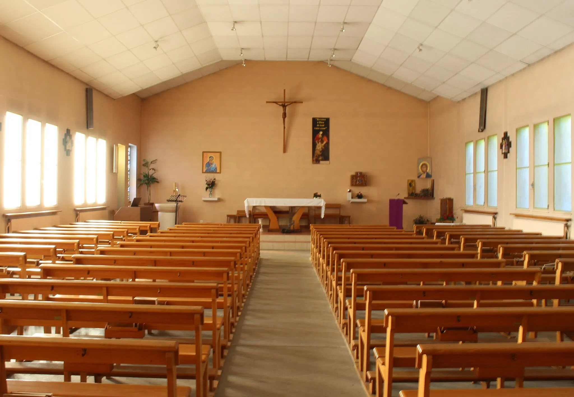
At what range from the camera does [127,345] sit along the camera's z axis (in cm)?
156

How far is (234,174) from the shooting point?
513 inches

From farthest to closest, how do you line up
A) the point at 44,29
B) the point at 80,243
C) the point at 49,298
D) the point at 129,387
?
the point at 44,29 > the point at 80,243 > the point at 49,298 > the point at 129,387

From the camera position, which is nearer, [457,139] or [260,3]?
[260,3]

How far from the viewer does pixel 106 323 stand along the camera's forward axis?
8.72 ft

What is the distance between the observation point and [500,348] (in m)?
1.51

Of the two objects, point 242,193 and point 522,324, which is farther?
point 242,193

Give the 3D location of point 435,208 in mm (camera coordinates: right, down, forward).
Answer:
(4197, 294, 12531)

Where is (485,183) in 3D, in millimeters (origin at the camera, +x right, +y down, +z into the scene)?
(4441, -338, 9891)

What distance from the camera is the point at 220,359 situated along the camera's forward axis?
3068mm

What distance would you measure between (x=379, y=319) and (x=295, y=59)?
10.7 m

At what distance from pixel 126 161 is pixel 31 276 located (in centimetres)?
738

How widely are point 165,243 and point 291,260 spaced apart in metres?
3.47

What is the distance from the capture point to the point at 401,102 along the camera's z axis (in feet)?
43.1

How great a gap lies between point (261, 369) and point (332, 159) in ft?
34.3

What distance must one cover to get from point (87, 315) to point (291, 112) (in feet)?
37.6

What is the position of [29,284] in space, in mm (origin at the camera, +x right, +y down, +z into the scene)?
(-1518, 508, 2602)

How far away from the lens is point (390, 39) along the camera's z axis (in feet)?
31.7

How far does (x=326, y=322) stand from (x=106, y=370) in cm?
261

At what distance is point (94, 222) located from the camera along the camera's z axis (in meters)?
8.05

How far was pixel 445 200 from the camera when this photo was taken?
458 inches

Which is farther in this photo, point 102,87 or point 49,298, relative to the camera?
point 102,87

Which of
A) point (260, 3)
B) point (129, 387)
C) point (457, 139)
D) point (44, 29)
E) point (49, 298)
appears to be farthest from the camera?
point (457, 139)
